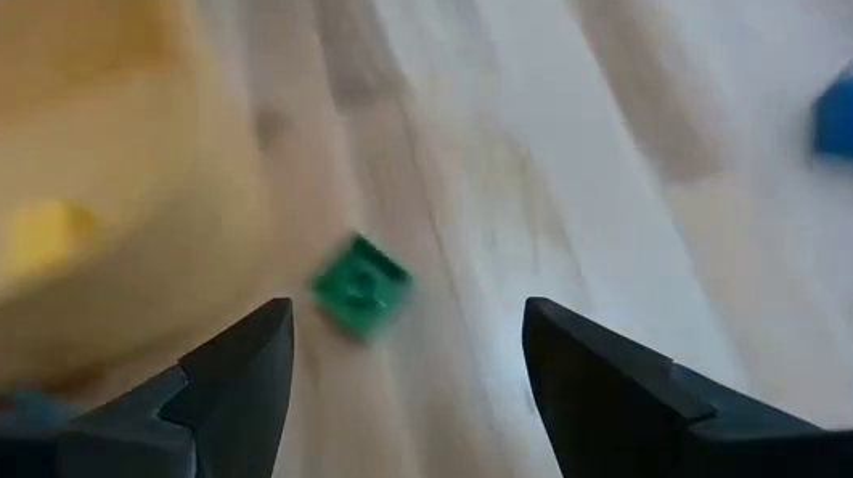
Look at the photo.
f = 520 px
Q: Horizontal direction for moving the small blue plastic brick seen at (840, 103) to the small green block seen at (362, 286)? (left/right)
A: Left.
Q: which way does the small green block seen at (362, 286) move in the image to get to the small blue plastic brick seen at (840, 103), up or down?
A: Up.
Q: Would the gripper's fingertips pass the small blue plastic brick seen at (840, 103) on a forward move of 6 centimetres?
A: No.
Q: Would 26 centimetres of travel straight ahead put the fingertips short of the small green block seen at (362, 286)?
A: No.
